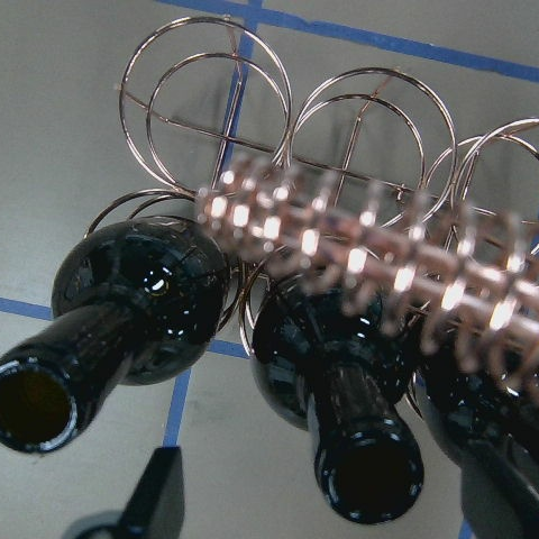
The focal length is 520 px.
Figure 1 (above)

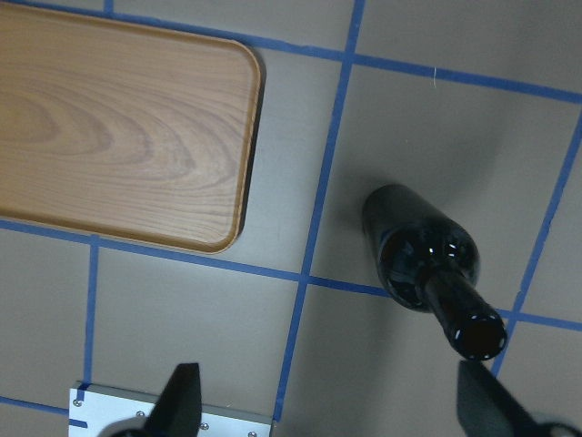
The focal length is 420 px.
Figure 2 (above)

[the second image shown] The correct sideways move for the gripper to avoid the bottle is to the left.
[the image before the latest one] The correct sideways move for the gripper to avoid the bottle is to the right.
